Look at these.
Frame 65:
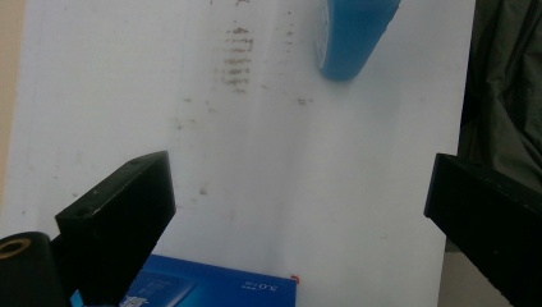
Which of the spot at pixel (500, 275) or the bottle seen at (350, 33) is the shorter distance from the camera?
The spot at pixel (500, 275)
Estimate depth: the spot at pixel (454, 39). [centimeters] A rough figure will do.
28 centimetres
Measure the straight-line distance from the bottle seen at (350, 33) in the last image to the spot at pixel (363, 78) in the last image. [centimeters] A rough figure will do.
11 centimetres
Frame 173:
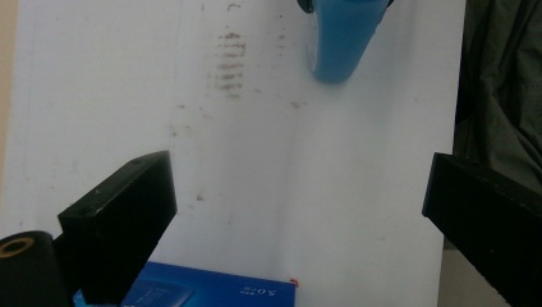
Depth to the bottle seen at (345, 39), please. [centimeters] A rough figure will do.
19 centimetres
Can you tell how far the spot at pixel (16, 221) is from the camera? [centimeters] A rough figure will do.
32 centimetres
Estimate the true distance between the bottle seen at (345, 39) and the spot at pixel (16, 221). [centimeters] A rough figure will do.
41 centimetres
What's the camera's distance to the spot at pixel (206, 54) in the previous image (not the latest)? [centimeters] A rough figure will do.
31 centimetres
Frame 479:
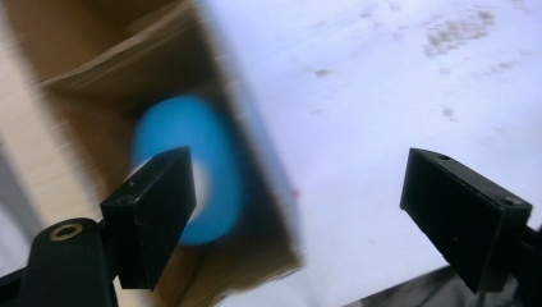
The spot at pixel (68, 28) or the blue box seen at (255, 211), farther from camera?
The blue box seen at (255, 211)
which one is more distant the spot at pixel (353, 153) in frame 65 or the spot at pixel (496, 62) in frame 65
The spot at pixel (496, 62) in frame 65
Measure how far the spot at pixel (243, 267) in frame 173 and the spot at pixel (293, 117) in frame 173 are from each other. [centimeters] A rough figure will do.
17 centimetres
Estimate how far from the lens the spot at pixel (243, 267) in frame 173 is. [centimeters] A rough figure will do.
30 centimetres
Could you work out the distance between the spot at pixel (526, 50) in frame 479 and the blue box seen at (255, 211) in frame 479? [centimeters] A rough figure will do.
33 centimetres
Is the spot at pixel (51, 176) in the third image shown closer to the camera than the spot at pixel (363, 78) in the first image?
No
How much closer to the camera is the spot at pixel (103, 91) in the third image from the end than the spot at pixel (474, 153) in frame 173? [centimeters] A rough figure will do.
7 centimetres
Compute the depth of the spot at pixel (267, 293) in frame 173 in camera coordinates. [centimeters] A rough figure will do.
26 centimetres
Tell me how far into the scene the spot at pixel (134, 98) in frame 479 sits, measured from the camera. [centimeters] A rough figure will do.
20 centimetres
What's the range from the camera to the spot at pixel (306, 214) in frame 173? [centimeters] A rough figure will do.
29 centimetres
